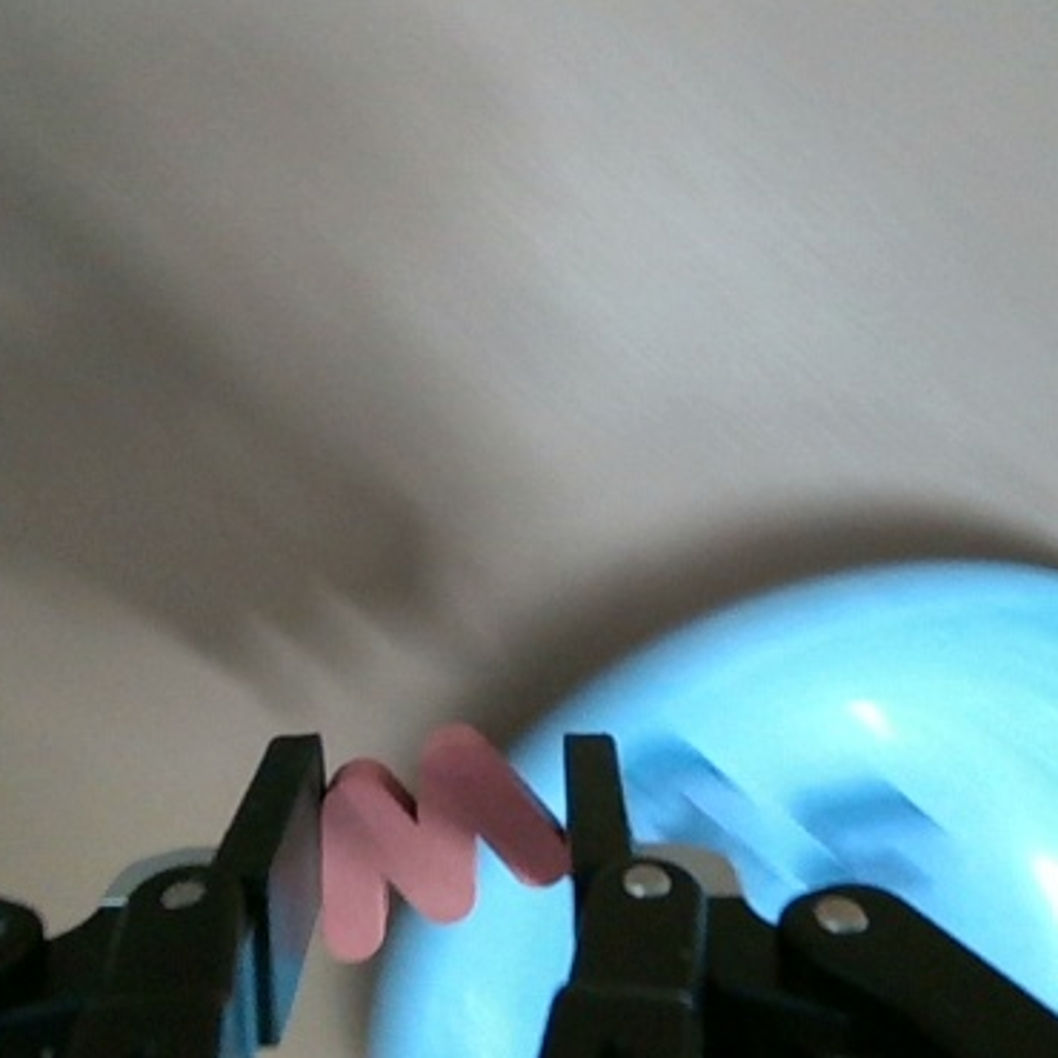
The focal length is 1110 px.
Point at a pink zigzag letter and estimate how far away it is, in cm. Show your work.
Pixel: (436, 833)
Endpoints: (399, 778), (457, 918)
Size in pixels = sqrt((457 - 399)**2 + (918 - 778)**2) = 152 px
Physical size ~ 2.1 cm
Distance = focal length * physical size / size in pixels = 1110 * 2.1 / 152 = 15.3 cm
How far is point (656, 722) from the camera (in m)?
0.205
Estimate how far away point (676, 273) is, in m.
0.195
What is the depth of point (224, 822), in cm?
20.9
